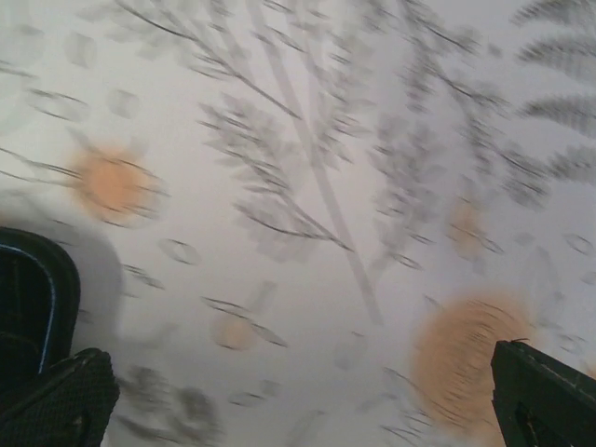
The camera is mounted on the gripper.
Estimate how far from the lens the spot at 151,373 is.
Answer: Around 10 cm.
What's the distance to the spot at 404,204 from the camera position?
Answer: Around 12 cm.
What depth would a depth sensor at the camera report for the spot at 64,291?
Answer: Around 9 cm.
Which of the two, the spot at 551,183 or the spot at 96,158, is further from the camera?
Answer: The spot at 551,183.
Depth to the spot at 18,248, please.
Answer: Around 9 cm.
